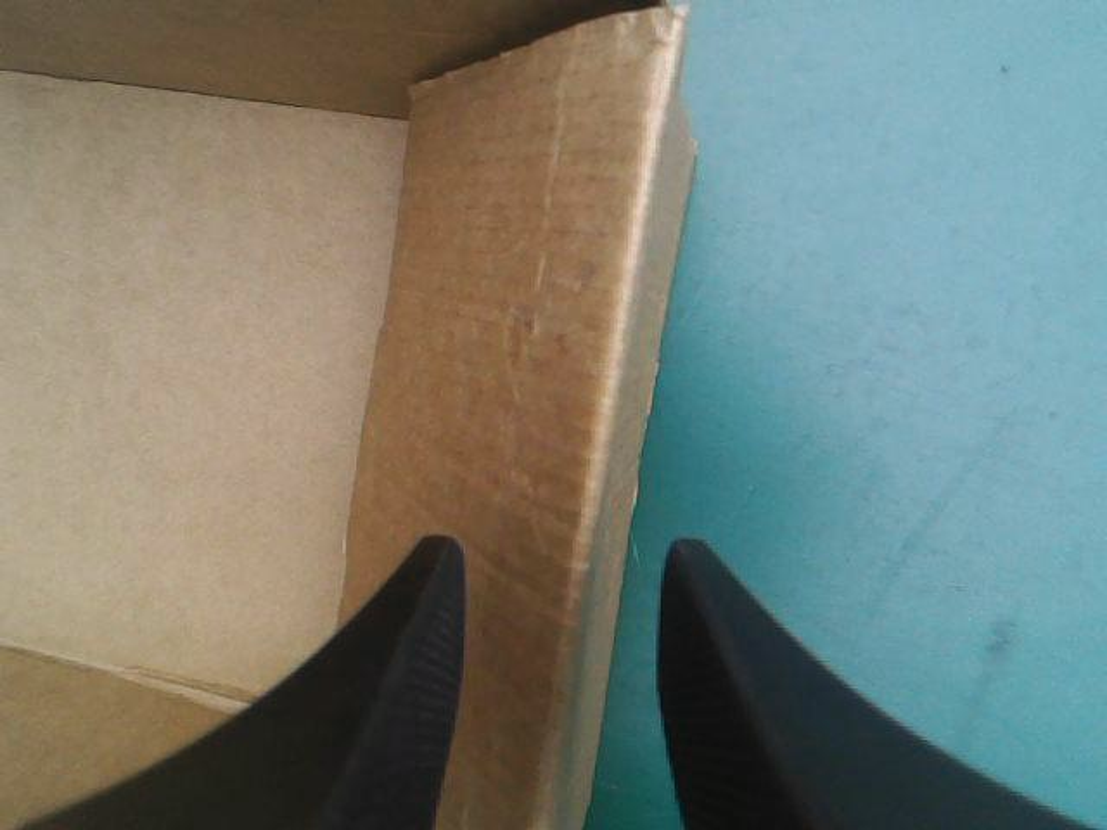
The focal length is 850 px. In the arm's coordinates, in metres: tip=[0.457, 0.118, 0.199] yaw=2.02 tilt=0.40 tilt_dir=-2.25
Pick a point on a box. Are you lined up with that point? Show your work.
Box: pixel (217, 251)
Where the gripper would land: (569, 586)
Error right in the image ≈ -0.123 m
Error up in the image ≈ 0.066 m
Image right, in the arm's axes = (cos(yaw), sin(yaw)) = (cos(2.02), sin(2.02)) = (-0.434, 0.901)
Image up, in the arm's axes = (-sin(yaw), cos(yaw)) = (-0.901, -0.434)
Move = error right × image right + error up × image up = -0.123 × (-0.434, 0.901) + 0.066 × (-0.901, -0.434) = (-0.006, -0.139) m
Goal = tip + move = (0.457, 0.118) + (-0.006, -0.139) = (0.451, -0.021) m
Length of the move = √((-0.006)² + (-0.139)²) = 0.139 m
Lined up (within 0.02 m)? 0.139 ≥ 0.02, so no
